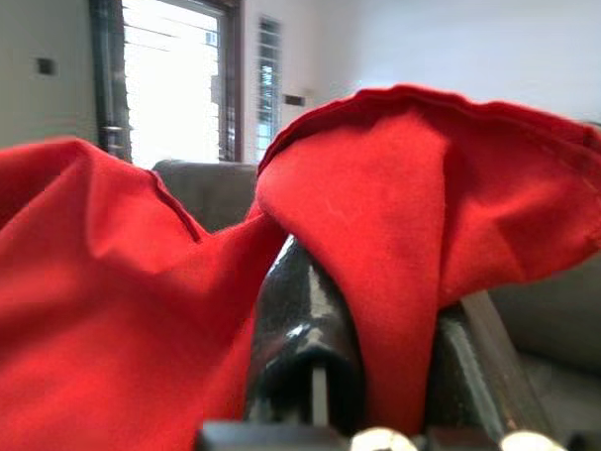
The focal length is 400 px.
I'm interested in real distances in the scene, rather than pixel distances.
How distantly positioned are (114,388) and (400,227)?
68mm

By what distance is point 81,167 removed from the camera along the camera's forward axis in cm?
11.0

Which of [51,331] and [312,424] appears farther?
[51,331]

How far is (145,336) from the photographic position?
0.09 meters

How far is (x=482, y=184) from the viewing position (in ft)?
0.20

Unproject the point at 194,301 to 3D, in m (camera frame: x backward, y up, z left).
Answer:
(-0.083, -0.016, 0.022)

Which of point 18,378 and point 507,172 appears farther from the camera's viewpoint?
point 18,378

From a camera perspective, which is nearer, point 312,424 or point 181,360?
point 312,424

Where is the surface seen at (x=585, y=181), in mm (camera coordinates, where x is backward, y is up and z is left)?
(-59, 6, -42)

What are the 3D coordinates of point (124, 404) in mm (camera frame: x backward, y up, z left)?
(-81, -36, 36)

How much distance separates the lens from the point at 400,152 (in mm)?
65

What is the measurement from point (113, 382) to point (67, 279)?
31mm

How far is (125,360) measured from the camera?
0.09 m

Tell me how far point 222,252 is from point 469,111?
0.05 metres

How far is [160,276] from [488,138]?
0.230 ft

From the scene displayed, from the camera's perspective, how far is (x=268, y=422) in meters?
0.06

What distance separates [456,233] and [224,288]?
0.152 feet

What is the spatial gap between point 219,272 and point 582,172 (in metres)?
0.07

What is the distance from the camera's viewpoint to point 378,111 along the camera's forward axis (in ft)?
0.23

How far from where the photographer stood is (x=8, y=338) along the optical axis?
0.09 metres

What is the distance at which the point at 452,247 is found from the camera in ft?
0.19
